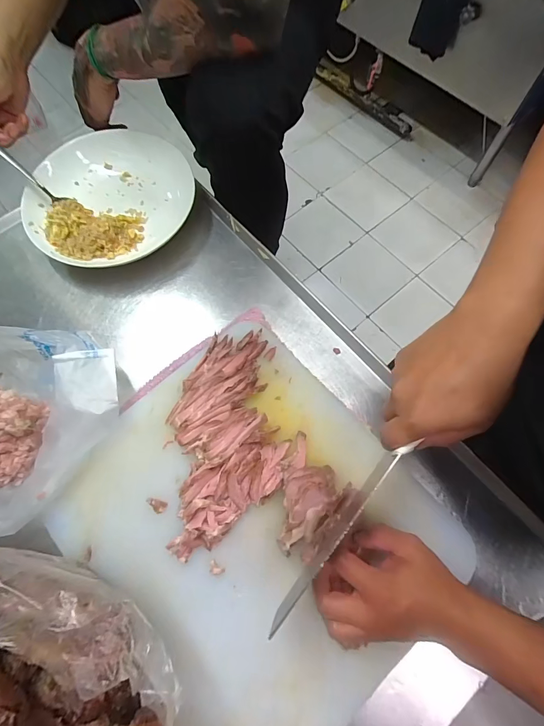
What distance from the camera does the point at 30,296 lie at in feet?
1.749

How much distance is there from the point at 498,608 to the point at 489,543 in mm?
116

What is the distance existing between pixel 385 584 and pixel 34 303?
1.921 ft

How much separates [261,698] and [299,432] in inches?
10.09

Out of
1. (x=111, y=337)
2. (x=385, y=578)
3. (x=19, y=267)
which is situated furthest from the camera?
(x=19, y=267)

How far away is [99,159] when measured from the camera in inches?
22.85

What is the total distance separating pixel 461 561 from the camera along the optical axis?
0.384m

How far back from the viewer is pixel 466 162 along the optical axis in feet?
5.416

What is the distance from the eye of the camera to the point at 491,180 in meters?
1.570

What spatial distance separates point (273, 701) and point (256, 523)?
15.6cm

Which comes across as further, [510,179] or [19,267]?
[510,179]

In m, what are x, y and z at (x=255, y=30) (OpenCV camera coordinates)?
(-0.020, -0.390, 0.408)

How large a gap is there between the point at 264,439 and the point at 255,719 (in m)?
0.260

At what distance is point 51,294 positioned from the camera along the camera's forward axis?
53.1cm

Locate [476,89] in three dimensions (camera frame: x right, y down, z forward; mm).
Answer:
(727, -973, 1234)

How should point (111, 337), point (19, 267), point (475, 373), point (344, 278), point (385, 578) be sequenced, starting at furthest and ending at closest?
point (344, 278)
point (19, 267)
point (111, 337)
point (385, 578)
point (475, 373)

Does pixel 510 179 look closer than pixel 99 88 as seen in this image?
No

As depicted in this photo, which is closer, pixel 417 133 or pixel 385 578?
pixel 385 578

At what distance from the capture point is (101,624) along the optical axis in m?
0.269

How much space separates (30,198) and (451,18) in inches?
56.64

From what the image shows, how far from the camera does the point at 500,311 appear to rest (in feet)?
0.811

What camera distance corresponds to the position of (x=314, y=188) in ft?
5.295

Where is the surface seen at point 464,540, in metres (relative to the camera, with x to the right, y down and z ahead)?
(0.218, 0.201, 0.392)
